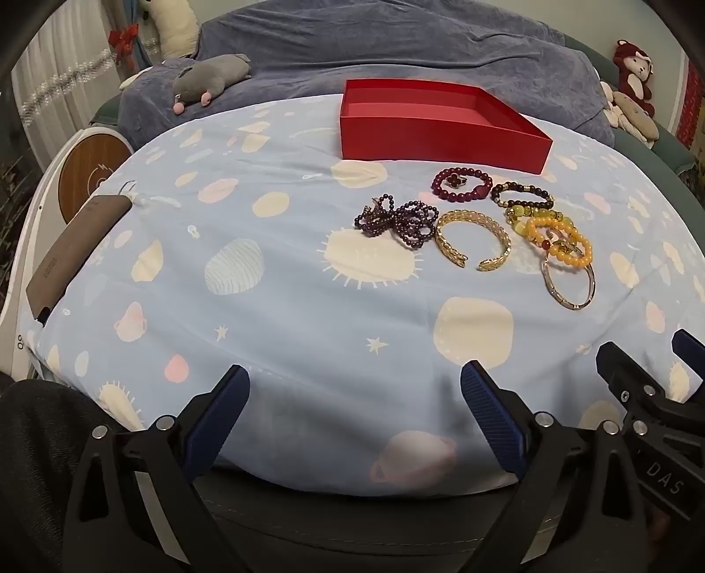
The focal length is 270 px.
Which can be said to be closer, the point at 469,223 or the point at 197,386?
the point at 197,386

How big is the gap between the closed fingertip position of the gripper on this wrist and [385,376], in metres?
0.020

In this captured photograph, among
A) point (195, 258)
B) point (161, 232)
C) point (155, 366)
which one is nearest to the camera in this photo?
point (155, 366)

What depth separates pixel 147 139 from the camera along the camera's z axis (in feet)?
2.612

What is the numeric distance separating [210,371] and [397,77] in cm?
102.5

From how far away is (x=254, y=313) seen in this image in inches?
6.14

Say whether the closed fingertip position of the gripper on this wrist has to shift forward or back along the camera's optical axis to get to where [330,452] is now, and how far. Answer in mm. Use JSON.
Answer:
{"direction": "back", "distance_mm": 21}

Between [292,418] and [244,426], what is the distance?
2.6 cm

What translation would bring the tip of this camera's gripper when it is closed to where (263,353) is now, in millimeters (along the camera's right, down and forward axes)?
(-50, 2, 11)

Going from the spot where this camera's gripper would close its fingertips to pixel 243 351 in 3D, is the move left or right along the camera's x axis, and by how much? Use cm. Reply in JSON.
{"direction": "left", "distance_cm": 6.2}

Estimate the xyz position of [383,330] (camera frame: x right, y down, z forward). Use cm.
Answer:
(1.6, 2.4, 14.7)

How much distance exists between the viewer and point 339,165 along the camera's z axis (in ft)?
0.827

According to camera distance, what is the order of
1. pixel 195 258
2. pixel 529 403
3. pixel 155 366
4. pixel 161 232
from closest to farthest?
pixel 529 403
pixel 155 366
pixel 195 258
pixel 161 232

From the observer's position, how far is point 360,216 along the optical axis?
194 mm

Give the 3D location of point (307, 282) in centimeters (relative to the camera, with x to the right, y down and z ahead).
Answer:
(-2.9, -0.3, 16.8)

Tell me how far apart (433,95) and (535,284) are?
398mm

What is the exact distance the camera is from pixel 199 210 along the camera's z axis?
226 millimetres

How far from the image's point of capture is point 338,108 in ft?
1.264

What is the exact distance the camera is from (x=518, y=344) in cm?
13.5

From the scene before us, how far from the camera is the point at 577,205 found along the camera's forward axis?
0.216 metres

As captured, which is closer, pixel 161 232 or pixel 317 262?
pixel 317 262

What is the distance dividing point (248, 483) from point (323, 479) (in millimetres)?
40

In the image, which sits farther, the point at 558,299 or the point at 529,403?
the point at 558,299

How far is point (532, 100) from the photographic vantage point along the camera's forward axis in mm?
692

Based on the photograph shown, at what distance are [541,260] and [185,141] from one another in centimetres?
55.9

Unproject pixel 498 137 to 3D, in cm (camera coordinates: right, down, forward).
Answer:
(15.2, -15.6, 22.3)

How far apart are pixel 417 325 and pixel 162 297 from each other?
0.181 metres
